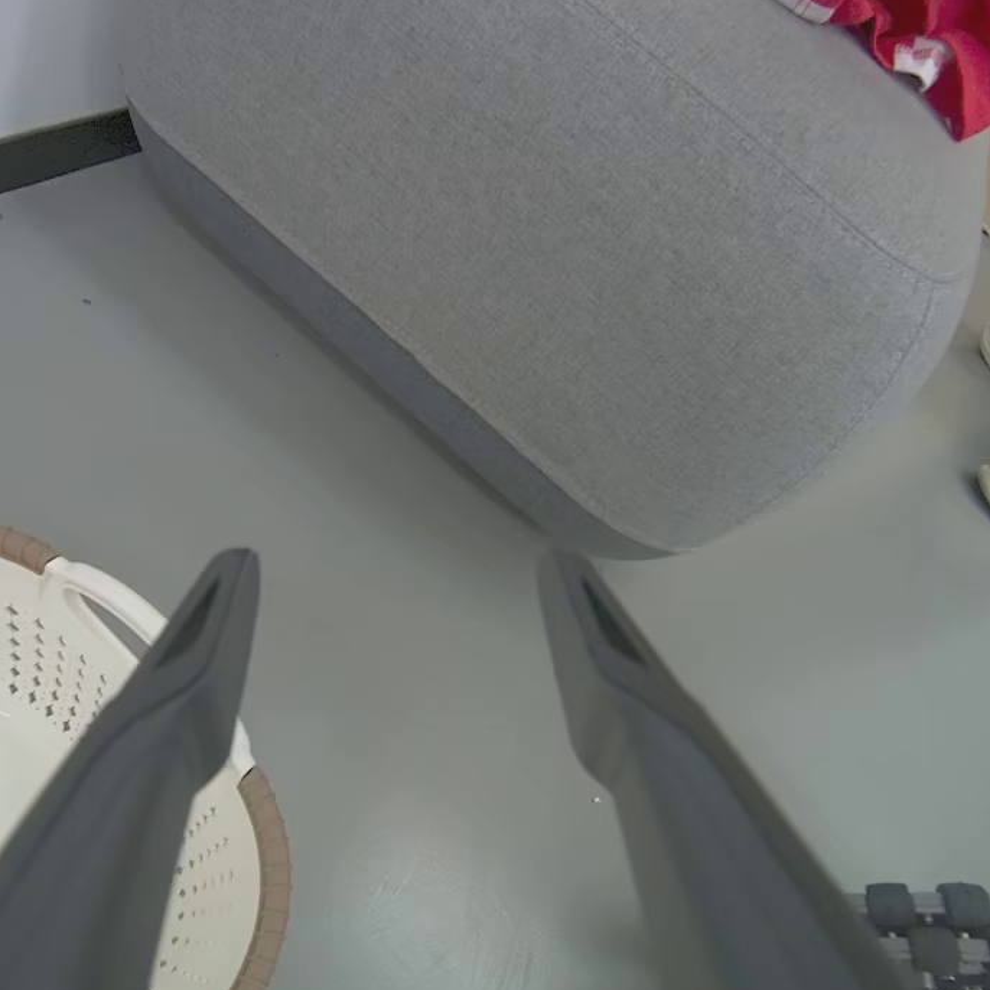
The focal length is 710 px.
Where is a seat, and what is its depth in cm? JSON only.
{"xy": [588, 246], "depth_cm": 36.6}
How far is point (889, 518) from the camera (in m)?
0.811
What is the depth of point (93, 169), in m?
0.597
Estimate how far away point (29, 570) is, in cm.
27.1
